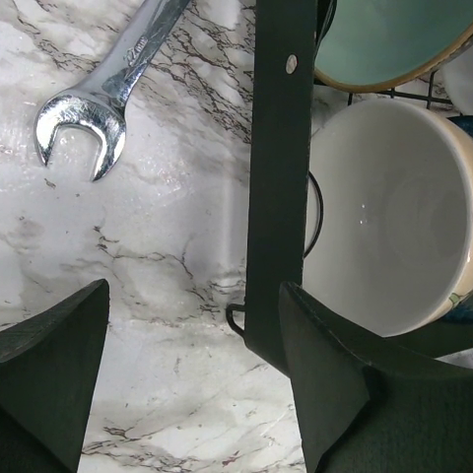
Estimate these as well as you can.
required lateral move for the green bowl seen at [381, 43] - right
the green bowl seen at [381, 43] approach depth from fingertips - 122 millimetres
